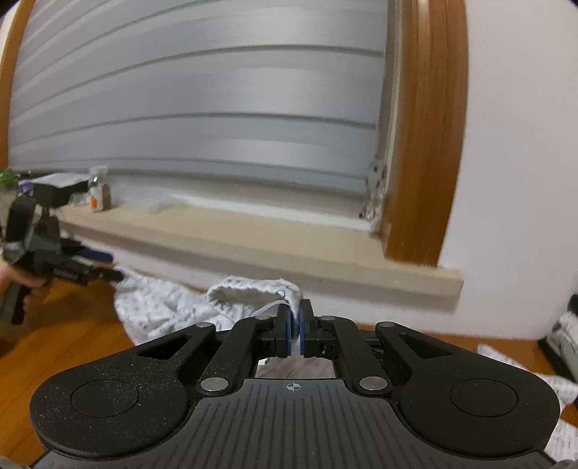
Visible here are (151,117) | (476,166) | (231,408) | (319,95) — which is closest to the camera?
(231,408)

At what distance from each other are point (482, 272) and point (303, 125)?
34.3cm

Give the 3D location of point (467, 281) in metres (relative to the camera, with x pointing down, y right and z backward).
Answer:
(0.052, 0.248, -0.336)

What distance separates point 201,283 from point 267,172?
207 millimetres

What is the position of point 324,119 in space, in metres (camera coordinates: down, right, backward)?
(-0.187, 0.043, -0.369)

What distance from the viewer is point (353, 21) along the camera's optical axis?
1.000 ft

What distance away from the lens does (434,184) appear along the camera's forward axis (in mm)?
291

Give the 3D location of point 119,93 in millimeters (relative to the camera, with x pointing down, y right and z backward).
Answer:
(-319, -368, -414)

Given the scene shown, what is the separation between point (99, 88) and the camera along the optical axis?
0.420 metres

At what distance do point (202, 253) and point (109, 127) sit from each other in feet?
1.270

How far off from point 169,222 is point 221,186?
0.116 meters

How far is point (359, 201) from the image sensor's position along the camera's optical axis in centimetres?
42.5

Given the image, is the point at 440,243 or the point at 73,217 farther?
the point at 73,217

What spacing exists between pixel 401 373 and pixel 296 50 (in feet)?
1.421

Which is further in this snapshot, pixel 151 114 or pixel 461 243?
pixel 151 114

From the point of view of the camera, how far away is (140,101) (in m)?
0.411

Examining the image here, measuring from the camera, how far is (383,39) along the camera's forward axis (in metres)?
0.306

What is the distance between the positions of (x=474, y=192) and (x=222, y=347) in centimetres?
35.7

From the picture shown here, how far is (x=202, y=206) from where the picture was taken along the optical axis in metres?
0.482

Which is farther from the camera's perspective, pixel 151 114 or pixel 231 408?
pixel 151 114

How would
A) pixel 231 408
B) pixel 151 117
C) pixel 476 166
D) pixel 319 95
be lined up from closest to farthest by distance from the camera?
1. pixel 231 408
2. pixel 476 166
3. pixel 319 95
4. pixel 151 117

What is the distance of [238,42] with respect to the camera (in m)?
0.348

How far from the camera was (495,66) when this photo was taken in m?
0.235
